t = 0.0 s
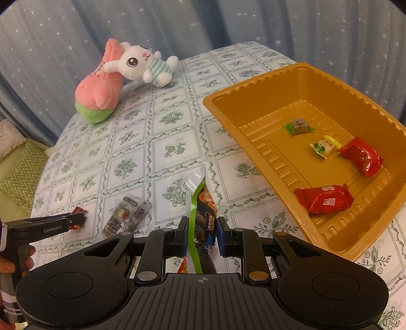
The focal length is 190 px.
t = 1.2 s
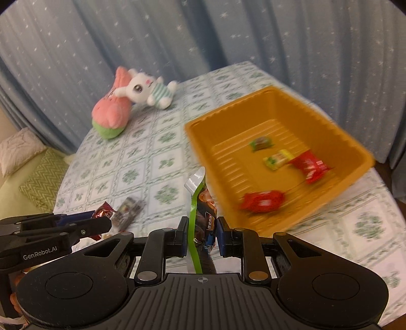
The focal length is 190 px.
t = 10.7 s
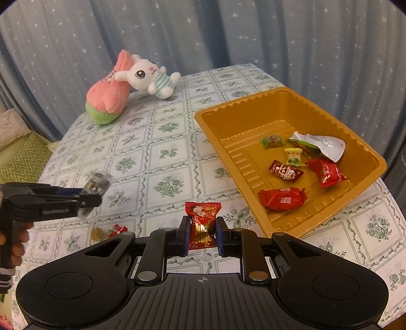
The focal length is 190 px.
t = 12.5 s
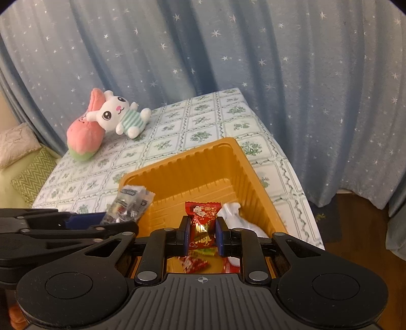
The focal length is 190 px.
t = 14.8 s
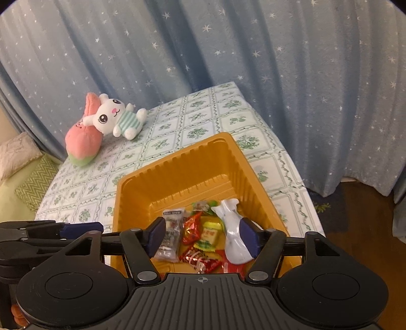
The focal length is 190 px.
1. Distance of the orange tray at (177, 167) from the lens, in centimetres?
32.2cm
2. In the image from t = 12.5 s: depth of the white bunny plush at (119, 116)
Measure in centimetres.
51.3cm
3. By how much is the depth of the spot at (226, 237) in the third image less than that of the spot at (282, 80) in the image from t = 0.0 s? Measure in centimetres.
17.6cm
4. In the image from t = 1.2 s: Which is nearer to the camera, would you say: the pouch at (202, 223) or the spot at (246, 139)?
The pouch at (202, 223)
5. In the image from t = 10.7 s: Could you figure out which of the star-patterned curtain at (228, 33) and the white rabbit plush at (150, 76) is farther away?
The star-patterned curtain
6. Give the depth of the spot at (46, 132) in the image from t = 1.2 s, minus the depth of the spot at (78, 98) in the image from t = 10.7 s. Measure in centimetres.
20.8cm
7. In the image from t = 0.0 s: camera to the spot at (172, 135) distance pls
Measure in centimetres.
33.5cm
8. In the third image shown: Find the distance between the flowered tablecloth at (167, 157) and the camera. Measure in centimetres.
37.0cm
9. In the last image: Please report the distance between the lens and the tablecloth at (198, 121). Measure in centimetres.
48.7cm
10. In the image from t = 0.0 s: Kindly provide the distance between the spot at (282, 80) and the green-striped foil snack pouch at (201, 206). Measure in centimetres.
26.9cm
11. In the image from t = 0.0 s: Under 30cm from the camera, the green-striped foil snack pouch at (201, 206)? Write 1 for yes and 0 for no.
1
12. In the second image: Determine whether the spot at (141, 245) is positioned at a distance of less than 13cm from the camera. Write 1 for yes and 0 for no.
1
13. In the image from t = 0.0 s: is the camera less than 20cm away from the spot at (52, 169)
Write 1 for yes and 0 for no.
0
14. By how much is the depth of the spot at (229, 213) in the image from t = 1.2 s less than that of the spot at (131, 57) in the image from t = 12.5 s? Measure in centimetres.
43.3cm
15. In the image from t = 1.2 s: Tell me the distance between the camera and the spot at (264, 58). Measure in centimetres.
68.8cm
